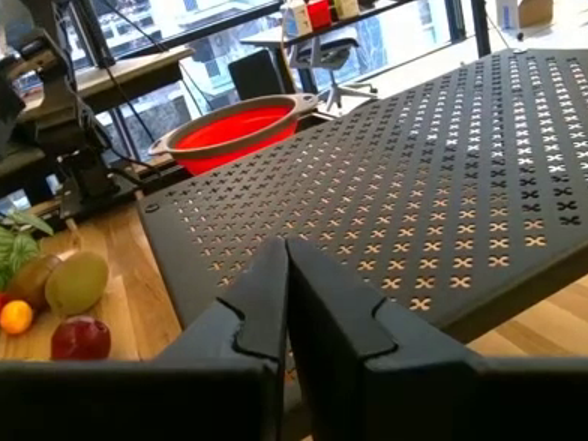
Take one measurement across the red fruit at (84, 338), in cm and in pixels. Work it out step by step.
Real size ≈ 4.6 cm
Edge pixels: (53, 338), (110, 338)
Size in the image = 110 − 53 = 57 px
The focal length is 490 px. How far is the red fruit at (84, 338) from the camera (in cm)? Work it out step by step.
Depth = focal length × real size / size in the image = 490 × 4.6 / 57 = 39.5 cm
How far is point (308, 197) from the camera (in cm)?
25.8
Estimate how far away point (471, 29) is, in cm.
394.5
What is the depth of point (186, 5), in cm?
356.5
